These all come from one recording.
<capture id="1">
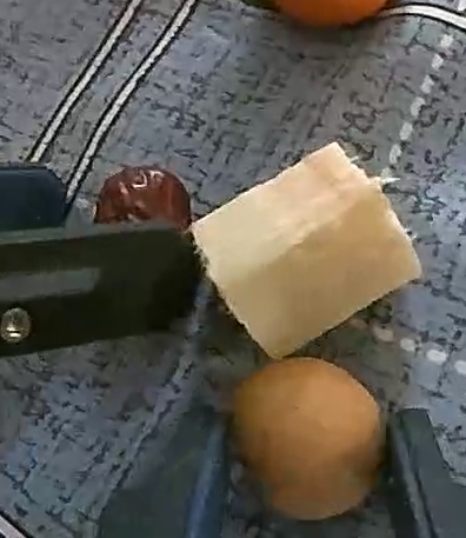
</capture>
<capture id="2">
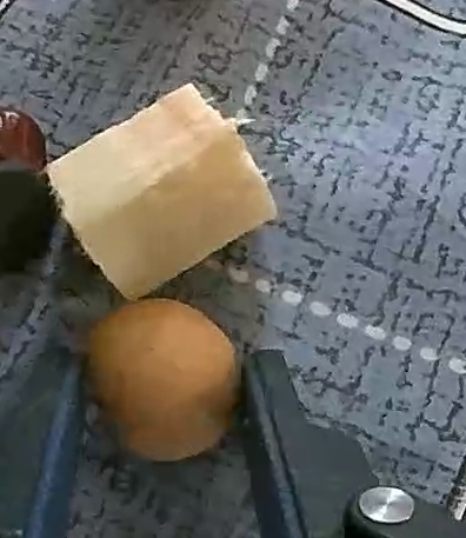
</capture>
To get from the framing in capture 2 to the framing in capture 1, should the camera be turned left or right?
Left.
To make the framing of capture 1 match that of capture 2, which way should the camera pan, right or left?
Right.
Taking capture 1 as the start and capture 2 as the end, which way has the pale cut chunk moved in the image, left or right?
Left.
